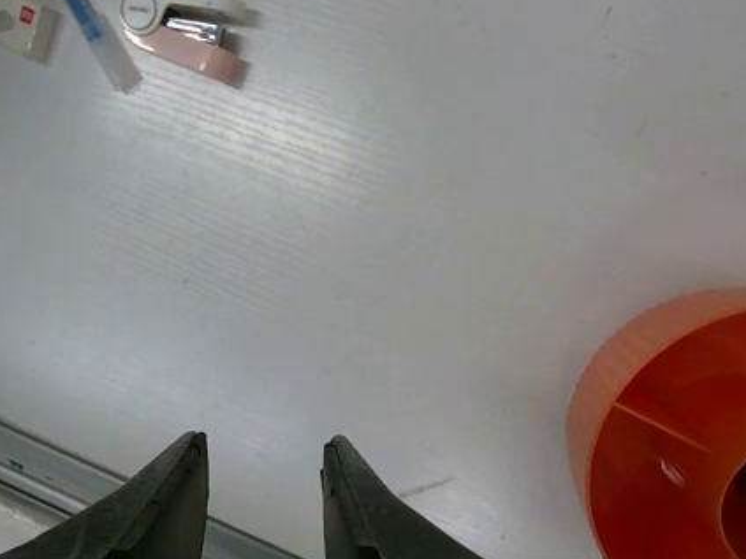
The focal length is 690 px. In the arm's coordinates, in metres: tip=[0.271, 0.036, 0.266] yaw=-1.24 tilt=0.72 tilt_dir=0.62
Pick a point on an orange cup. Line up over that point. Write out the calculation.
Orange cup: at (709, 392)
Going straight down, the gripper lands at: (390, 317)
Offset right in the picture ≈ 0.152 m
Offset up in the picture ≈ -0.024 m
Picture right, in the arm's axes = (cos(yaw), sin(yaw)) = (cos(-1.24), sin(-1.24)) = (0.325, -0.946)
Picture up, in the arm's axes = (-sin(yaw), cos(yaw)) = (0.946, 0.325)
Move = offset right × picture right + offset up × picture up = 0.152 × (0.325, -0.946) + (-0.024) × (0.946, 0.325) = (0.027, -0.152) m
Goal = tip + move = (0.271, 0.036) + (0.027, -0.152) = (0.298, -0.116) m
Length of the move = √(0.027² + (-0.152)²) = 0.154 m
Lined up to begin with (within 0.02 m)? 0.154 ≥ 0.02, so no
